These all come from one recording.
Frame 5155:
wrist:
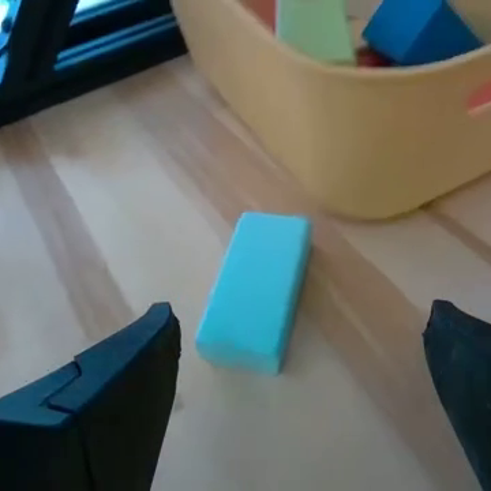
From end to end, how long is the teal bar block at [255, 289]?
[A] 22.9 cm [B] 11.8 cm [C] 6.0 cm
[C]
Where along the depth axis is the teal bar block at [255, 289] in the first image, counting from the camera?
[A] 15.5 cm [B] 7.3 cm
[A]
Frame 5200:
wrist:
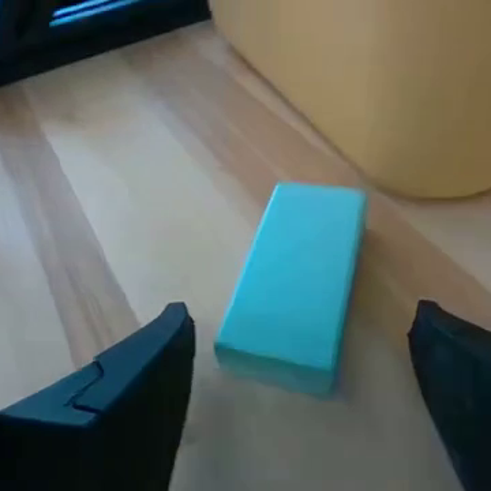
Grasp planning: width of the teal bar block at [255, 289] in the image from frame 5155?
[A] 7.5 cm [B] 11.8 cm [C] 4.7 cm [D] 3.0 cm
[D]
